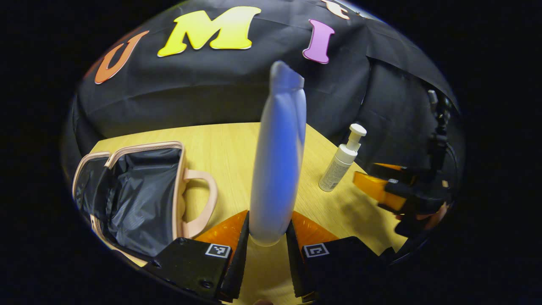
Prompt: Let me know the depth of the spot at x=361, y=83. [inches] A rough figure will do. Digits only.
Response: 20

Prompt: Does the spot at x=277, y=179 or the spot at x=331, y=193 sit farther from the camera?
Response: spot at x=331, y=193

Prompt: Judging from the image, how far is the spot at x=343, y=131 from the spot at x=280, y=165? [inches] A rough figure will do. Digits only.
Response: 32

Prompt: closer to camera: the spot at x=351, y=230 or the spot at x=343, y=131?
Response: spot at x=351, y=230

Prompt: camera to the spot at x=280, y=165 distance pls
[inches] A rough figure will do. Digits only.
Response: 3

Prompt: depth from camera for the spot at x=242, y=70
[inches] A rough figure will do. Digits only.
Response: 15

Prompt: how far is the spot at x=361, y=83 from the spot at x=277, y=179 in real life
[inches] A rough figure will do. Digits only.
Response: 31

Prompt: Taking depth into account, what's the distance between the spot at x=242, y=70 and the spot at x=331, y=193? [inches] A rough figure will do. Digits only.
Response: 20

